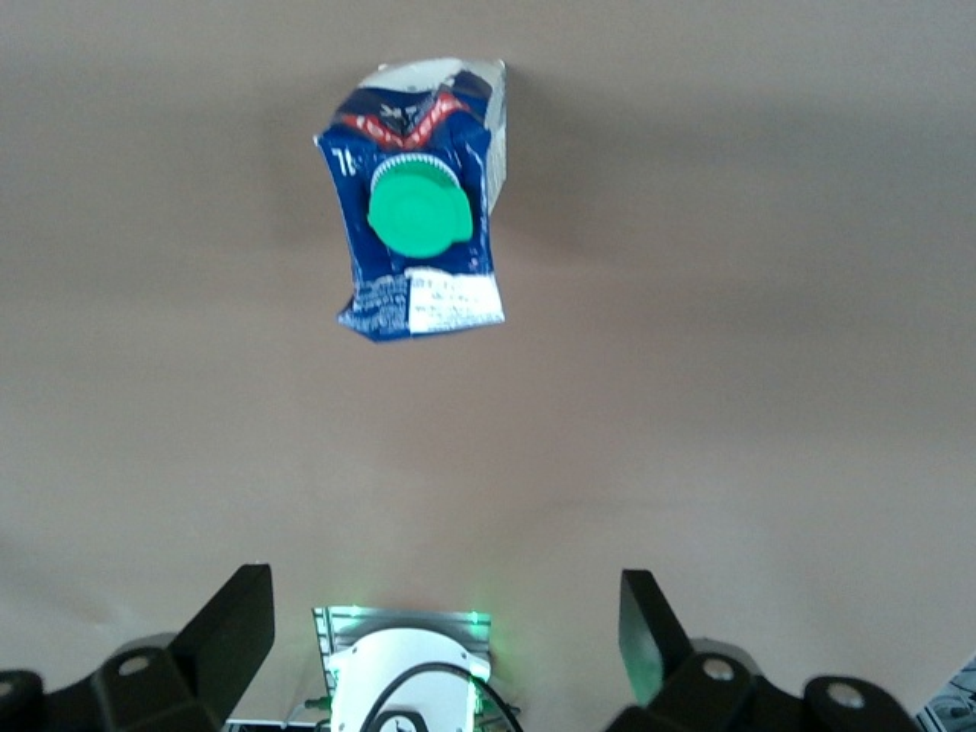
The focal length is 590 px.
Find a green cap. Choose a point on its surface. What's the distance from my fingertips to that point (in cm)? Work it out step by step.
Where the fingertips would meet: pixel (453, 583), depth ~ 16.4 cm
Green cap: pixel (418, 217), depth ~ 19.6 cm
Ahead = object depth - fingertip depth = 19.6 - 16.4 = 3.2 cm
Right of the fingertips ~ -1.4 cm
Down from the fingertips ~ -11.0 cm
Straight-line distance = sqrt(ahead**2 + right**2 + down**2) = sqrt(3.2**2 + (-1.4)**2 + (-11.0)**2) = 11.5 cm
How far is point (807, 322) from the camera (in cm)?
43.9
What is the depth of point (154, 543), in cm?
58.4
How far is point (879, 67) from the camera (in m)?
0.344
